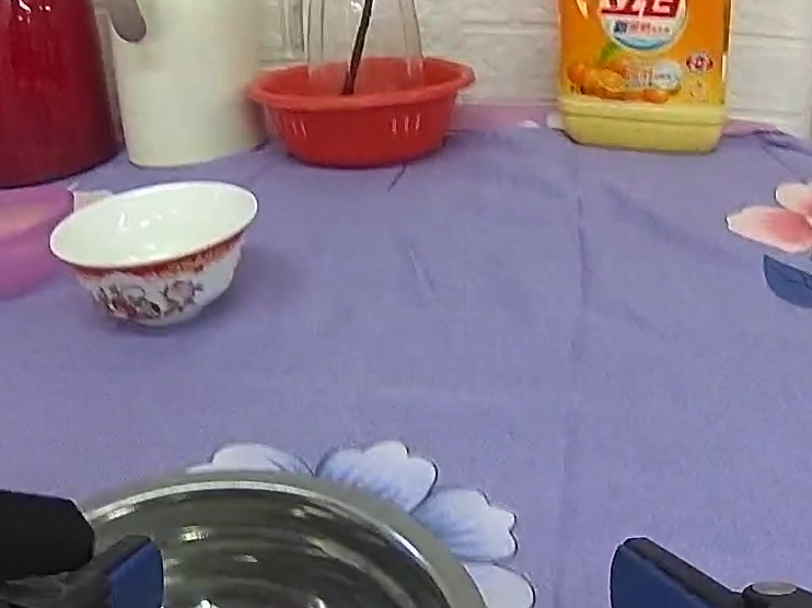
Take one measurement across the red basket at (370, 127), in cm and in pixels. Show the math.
Physical size ≈ 14.4 cm
Edge pixels: (270, 115), (452, 111)
Size in the image = sqrt((452 - 270)^2 + (115 - 111)^2) = 182 px
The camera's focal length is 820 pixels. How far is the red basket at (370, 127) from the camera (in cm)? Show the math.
Distance = focal length * physical size / size in the image = 820 * 14.4 / 182 = 64.9 cm
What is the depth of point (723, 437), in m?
0.310
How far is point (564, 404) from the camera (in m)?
0.339
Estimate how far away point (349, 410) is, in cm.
34.5
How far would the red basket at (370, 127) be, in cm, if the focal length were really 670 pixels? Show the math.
Distance = focal length * physical size / size in the image = 670 * 14.4 / 182 = 53.0 cm
